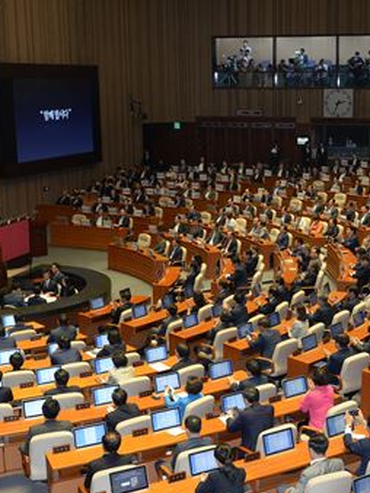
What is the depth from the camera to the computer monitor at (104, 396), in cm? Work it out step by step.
Edges: (91, 389), (117, 389)
Actual size across the view ~ 32.9 cm
Size in the image = 117 - 91 = 26 px
Focal length ~ 910 px
Distance = focal length * actual size / size in the image = 910 * 32.9 / 26 = 1151.5 cm
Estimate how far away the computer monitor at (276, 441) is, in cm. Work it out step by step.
Edges: (260, 445), (294, 437)
Actual size across the view ~ 37.6 cm
Size in the image = sqrt((294 - 260)**2 + (445 - 437)**2) = 35 px
Distance = focal length * actual size / size in the image = 910 * 37.6 / 35 = 977.6 cm
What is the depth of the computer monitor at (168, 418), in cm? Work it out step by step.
Edges: (151, 421), (180, 416)
Actual size across the view ~ 34.9 cm
Size in the image = sqrt((180 - 151)**2 + (421 - 416)**2) = 29 px
Distance = focal length * actual size / size in the image = 910 * 34.9 / 29 = 1095.1 cm
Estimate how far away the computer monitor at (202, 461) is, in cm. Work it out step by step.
Edges: (187, 464), (216, 458)
Actual size across the view ~ 30.5 cm
Size in the image = sqrt((216 - 187)**2 + (464 - 458)**2) = 30 px
Distance = focal length * actual size / size in the image = 910 * 30.5 / 30 = 925.2 cm
